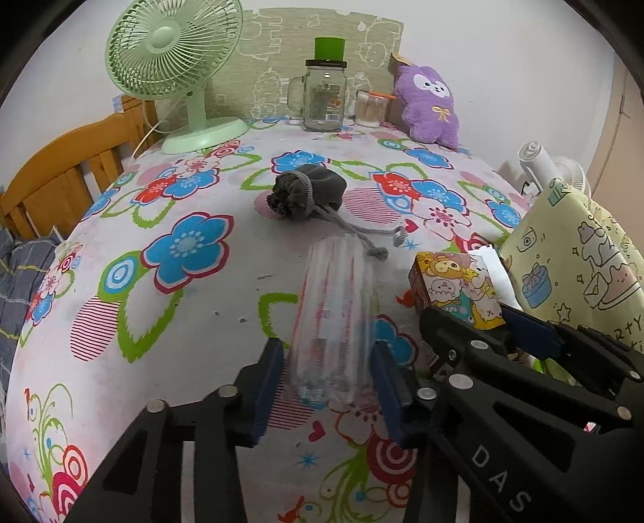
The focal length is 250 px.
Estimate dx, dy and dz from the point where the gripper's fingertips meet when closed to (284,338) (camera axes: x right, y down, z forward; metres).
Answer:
(-0.022, -0.002, 0.004)

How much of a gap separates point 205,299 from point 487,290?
0.574 ft

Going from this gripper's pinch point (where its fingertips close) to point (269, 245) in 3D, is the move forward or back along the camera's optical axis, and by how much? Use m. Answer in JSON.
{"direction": "forward", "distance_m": 0.053}

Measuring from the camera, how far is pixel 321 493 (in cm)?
8.2

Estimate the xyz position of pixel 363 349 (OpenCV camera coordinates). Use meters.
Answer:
(0.018, 0.032, 0.111)

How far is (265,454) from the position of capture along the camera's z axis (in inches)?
3.67

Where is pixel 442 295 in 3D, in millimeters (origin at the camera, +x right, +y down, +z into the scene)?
(62, 7, 119)

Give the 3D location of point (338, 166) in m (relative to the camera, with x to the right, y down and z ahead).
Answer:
(0.017, -0.142, 0.282)

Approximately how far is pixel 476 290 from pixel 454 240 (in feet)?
0.33

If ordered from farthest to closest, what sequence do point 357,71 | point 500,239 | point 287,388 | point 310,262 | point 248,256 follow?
point 357,71 → point 500,239 → point 248,256 → point 310,262 → point 287,388

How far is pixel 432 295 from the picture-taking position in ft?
0.40

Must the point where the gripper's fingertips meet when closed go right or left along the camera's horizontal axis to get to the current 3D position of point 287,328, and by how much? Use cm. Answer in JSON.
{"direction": "left", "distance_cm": 2.1}

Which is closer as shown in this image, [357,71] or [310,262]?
[310,262]

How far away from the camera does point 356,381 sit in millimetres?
102

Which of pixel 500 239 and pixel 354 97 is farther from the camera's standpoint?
pixel 354 97

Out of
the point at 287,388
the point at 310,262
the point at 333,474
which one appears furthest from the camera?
the point at 310,262

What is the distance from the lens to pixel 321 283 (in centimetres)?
13.1

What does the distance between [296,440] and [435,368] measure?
0.263ft

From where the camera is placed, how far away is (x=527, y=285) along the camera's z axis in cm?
14.4

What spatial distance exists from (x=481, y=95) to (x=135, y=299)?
0.82 metres

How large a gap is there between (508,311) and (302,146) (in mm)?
338

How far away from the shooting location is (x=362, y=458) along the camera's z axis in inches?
3.73

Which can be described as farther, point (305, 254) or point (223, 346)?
point (305, 254)

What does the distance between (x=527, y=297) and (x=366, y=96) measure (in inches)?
17.99

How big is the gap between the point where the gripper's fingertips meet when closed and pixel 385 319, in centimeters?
4.2

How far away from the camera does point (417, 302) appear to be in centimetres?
14.5

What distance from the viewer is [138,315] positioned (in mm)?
134
